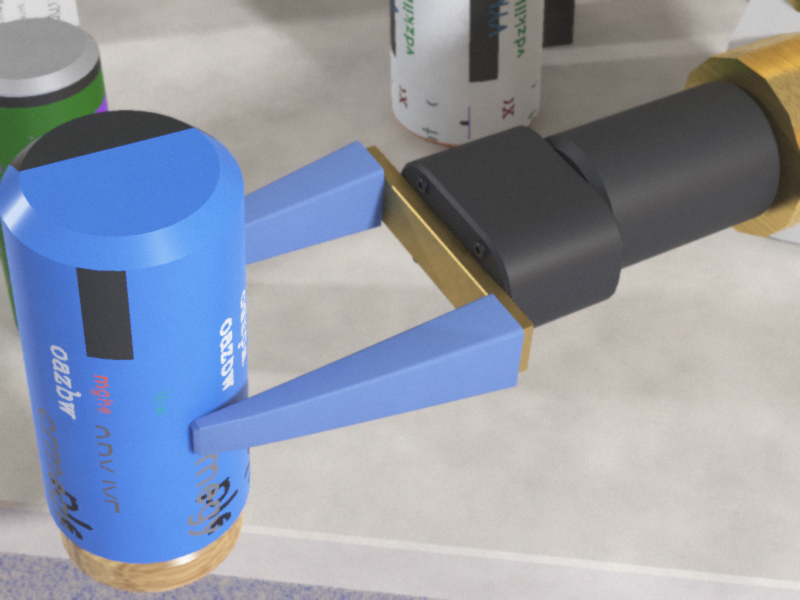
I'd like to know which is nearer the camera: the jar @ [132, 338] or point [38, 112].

jar @ [132, 338]

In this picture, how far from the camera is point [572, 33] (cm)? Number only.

85.9

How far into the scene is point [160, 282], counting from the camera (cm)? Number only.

40.7

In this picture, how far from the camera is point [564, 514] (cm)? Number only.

60.5

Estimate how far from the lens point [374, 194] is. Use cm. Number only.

52.5

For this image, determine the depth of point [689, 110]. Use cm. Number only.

53.1

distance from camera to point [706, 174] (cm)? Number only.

52.3

